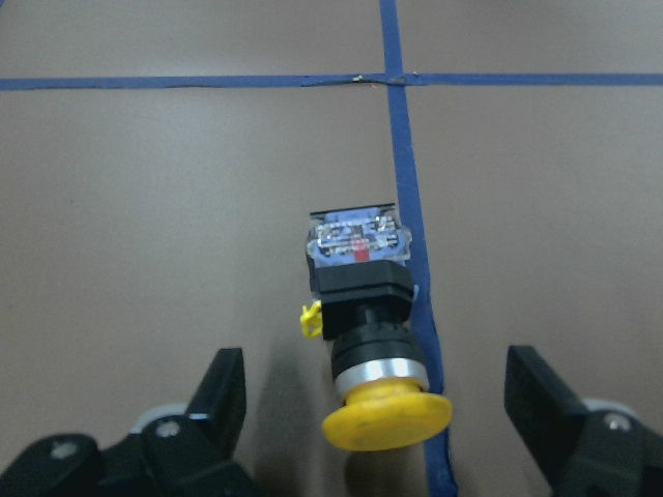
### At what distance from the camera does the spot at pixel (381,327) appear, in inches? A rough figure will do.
6 inches

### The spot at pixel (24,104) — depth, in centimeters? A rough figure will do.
25 centimeters

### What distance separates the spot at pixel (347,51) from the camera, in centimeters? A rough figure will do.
28 centimeters

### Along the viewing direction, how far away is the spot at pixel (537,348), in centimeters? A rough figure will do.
18 centimeters

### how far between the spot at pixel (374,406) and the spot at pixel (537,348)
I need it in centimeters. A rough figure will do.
8 centimeters

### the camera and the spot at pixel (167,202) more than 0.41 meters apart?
no

